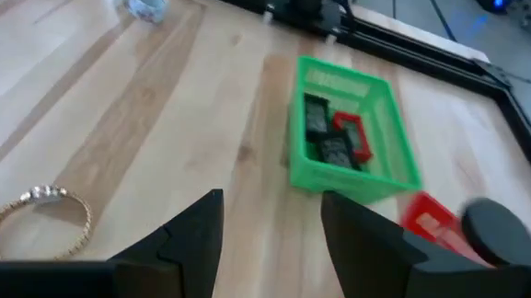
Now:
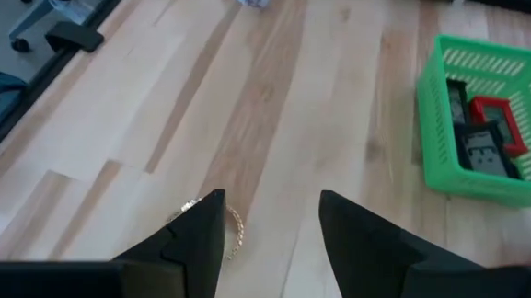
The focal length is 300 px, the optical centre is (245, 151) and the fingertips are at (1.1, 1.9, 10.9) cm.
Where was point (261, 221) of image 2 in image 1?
[121, 214]
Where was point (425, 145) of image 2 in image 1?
[291, 150]
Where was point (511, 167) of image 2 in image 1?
[356, 167]
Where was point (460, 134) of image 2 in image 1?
[319, 139]
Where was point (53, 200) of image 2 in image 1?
out of view
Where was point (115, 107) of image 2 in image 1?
out of view
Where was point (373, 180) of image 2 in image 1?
[243, 178]
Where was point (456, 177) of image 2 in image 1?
[307, 169]
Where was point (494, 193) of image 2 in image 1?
[343, 187]
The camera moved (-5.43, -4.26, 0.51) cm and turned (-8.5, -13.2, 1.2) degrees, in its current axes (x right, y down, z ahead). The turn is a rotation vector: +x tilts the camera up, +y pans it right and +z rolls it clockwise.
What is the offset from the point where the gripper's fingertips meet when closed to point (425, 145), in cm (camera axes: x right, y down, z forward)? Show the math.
In image 1: (291, 150)
Lens distortion: small
Without the rotation = (291, 150) rotated by (8.5, 13.2, -1.2) degrees = (366, 102)
Shift in x = 366 - 425 = -59 px
Pixels from centre = 366 - 245 = 121 px
Depth = (focal length · move right - pixels from centre · move ahead) / shift = (300 · (-5.43) - 121 · 0.51) / (-59) = (-1629 - 61.71) / (-59) = -1690.71 / (-59) = 28.7 cm
Right of the camera ≈ 17.5 cm
Down from the camera ≈ -0.6 cm
Offset = (right, down, depth) - fingertips = (17.5, -0.6, 28.7) - (1.1, 1.9, 10.9) = (16.4, -2.5, 17.8) cm
Between the fingers? no
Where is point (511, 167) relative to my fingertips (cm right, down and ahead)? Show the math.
In image 1: (356, 167)
Lens distortion: small
Without the rotation = (356, 167) rotated by (8.5, 13.2, -1.2) degrees = (444, 118)
Shift in x = 444 - 511 = -67 px
Pixels from centre = 444 - 245 = 199 px
Depth = (focal length · move right - pixels from centre · move ahead) / shift = (300 · (-5.43) - 199 · 0.51) / (-67) = (-1629 - 101.49) / (-67) = -1730.49 / (-67) = 25.8 cm
Right of the camera ≈ 23.2 cm
Down from the camera ≈ 1.4 cm
Offset = (right, down, depth) - fingertips = (23.2, 1.4, 25.8) - (1.1, 1.9, 10.9) = (22.1, -0.5, 14.9) cm
Between the fingers? no
